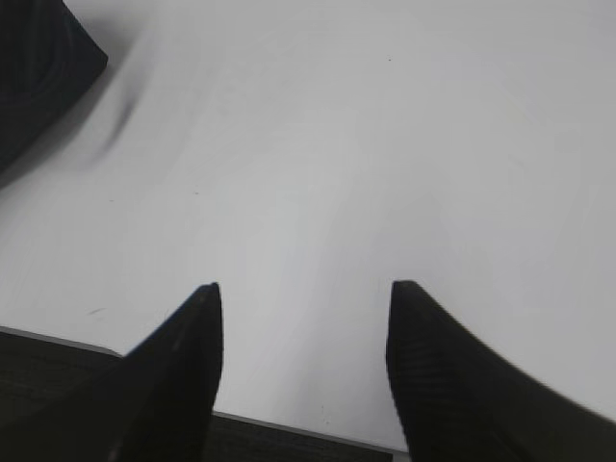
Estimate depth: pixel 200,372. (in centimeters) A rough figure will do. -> ~10 centimeters
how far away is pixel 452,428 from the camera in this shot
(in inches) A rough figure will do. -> ~3 inches
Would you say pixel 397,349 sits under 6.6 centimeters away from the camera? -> No
